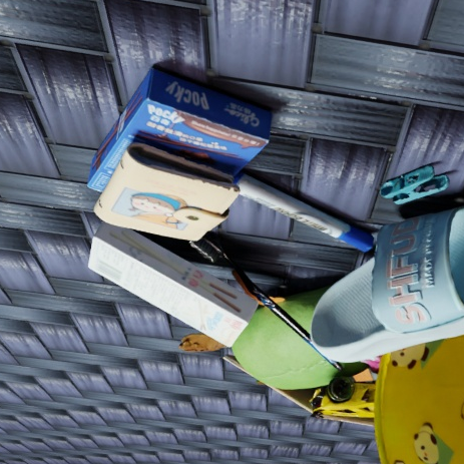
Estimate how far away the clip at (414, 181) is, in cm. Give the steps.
Edges: (380, 196), (447, 175)
Real span ≈ 5.2 cm
Apparent span = √((447 − 380)² + (196 − 175)²) = 70 px
Focal length ≈ 920 px
Depth = focal length × real span / apparent span = 920 × 5.2 / 70 = 68.3 cm
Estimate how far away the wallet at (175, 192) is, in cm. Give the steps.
Edges: (110, 177), (226, 218)
Real span ≈ 9.0 cm
Apparent span = √((226 − 110)² + (218 − 177)²) = 123 px
Depth = focal length × real span / apparent span = 920 × 9.0 / 123 = 67.3 cm
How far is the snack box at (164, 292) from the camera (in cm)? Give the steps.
Edges: (92, 237), (246, 325)
Real span ≈ 16.5 cm
Apparent span = √((246 − 92)² + (325 − 237)²) = 177 px
Depth = focal length × real span / apparent span = 920 × 16.5 / 177 = 85.8 cm
